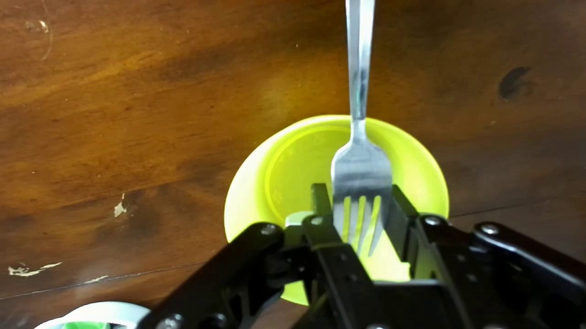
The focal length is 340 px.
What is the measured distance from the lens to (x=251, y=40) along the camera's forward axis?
0.587ft

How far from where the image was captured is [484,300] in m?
0.077

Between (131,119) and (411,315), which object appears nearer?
(411,315)

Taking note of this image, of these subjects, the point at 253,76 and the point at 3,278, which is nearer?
the point at 253,76

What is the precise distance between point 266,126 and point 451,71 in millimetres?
111

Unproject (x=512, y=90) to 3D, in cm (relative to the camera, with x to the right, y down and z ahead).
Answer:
(12.6, -4.5, 19.5)

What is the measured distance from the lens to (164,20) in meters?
0.172

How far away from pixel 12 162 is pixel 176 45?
0.141 metres

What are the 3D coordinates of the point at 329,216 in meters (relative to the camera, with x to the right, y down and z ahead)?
(0.013, 0.019, 0.131)

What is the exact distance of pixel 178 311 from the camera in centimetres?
8.2

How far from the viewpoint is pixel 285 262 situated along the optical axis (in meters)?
0.119

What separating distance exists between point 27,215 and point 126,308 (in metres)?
0.110

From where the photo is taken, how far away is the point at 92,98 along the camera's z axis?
0.195 metres

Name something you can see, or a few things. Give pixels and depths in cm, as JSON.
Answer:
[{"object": "yellow bowl", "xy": [295, 172], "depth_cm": 21.0}, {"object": "silver fork", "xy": [361, 164], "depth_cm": 14.9}]

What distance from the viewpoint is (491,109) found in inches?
7.95

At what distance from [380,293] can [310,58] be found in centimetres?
13.4

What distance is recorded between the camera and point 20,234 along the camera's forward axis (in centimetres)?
25.4

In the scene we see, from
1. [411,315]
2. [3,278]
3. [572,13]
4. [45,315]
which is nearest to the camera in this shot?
[411,315]
